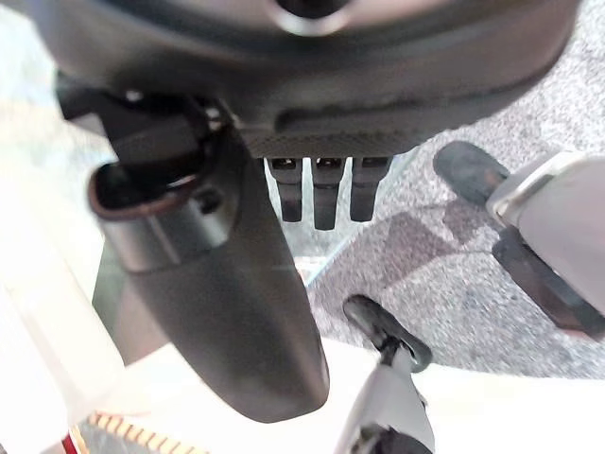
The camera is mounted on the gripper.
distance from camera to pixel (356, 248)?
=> 0.611 m
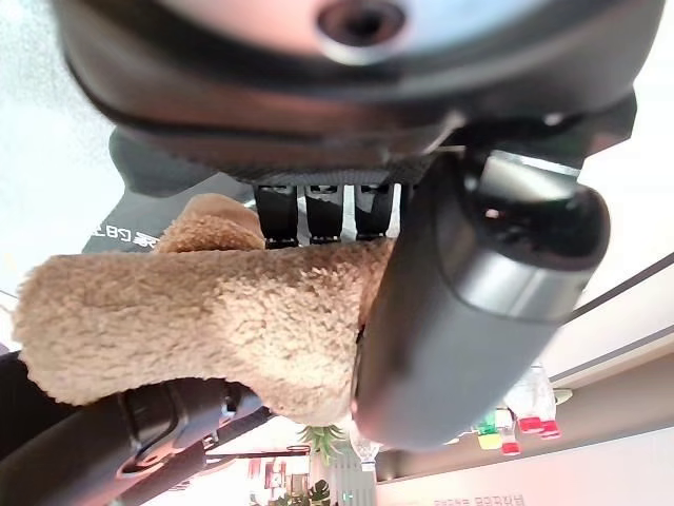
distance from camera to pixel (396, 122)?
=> 0.053 m
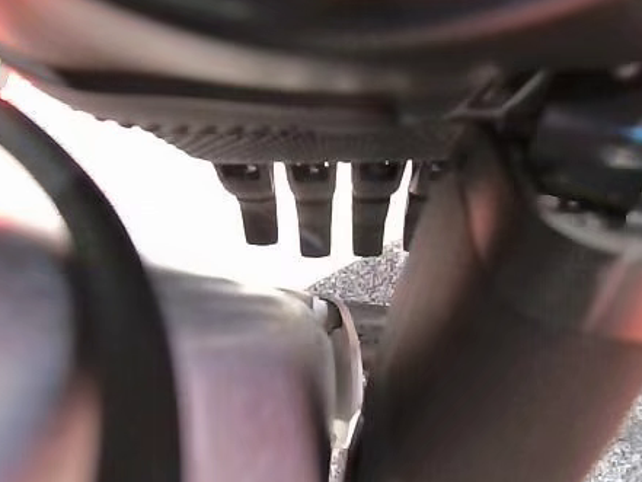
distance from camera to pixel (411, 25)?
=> 0.054 m
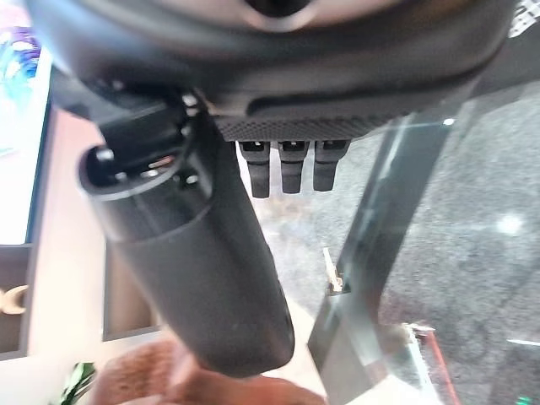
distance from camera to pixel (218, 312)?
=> 0.083 m
